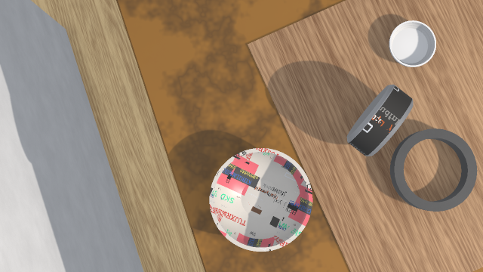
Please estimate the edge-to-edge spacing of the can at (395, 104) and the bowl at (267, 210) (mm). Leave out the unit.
61

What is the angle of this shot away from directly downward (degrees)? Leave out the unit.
3

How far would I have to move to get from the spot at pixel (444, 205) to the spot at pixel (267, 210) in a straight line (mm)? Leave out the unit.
210

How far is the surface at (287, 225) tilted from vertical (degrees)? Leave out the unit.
43

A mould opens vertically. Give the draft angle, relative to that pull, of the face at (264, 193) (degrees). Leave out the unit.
90

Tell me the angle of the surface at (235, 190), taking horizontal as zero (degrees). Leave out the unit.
31

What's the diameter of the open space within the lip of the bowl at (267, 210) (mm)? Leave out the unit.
110

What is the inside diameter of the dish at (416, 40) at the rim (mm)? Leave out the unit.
53

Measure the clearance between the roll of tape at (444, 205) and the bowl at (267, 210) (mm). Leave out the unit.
102

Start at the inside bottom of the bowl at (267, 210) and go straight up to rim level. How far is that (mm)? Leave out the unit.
41

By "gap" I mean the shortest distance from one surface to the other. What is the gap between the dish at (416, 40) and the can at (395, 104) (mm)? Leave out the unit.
36

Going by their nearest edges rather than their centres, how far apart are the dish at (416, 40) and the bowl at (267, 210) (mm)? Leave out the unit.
174

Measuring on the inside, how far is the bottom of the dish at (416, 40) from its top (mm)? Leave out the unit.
14

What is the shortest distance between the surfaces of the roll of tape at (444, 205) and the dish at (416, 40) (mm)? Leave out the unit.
76

